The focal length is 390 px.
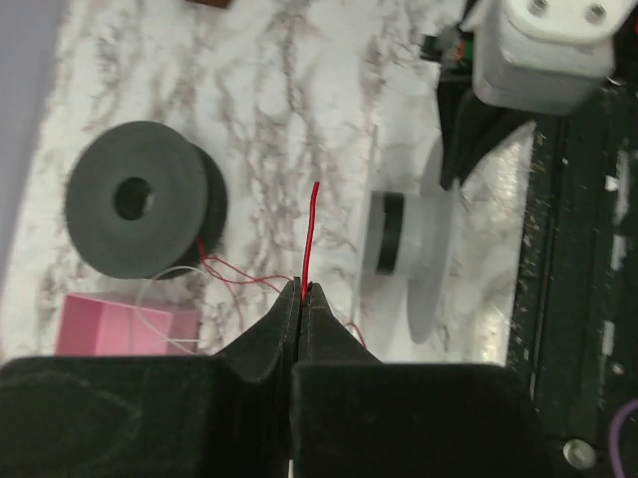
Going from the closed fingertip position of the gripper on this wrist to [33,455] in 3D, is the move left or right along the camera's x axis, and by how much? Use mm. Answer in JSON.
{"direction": "left", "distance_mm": 16}

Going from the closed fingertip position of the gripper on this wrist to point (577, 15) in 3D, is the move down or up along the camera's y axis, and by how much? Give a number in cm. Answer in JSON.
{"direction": "up", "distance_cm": 9.6}

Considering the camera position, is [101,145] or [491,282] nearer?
[491,282]

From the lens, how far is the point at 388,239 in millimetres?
341

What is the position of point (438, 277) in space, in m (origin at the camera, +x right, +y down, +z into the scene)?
(0.091, 0.026, 0.306)

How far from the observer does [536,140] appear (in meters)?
0.465

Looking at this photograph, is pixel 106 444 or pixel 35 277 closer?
pixel 106 444

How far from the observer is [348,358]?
79 millimetres

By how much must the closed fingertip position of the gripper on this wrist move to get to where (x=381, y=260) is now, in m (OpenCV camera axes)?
(0.060, -0.004, 0.200)

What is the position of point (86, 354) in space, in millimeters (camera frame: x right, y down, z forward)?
(-318, 149, 522)

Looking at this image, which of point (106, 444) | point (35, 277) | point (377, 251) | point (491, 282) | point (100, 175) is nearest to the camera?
point (106, 444)

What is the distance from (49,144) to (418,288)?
593mm

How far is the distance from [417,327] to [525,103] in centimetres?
23.5

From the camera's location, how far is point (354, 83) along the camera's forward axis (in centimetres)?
51.2

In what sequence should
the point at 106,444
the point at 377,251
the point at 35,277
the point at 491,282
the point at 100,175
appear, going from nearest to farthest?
the point at 106,444, the point at 377,251, the point at 491,282, the point at 100,175, the point at 35,277

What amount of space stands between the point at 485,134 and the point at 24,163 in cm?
66.4

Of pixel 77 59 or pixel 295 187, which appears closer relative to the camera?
pixel 295 187

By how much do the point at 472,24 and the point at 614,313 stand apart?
39.1 centimetres

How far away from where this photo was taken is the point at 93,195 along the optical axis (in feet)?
1.617

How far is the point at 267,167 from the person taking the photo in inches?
20.59

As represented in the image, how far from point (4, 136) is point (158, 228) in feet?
1.024

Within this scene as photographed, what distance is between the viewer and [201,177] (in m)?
0.467

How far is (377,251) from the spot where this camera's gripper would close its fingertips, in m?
0.204

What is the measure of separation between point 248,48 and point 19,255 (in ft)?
1.517

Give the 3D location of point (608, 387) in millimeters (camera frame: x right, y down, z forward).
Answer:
(311, 157, 419)

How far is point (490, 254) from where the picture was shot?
1.506 feet

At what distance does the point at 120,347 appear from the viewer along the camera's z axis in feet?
1.742
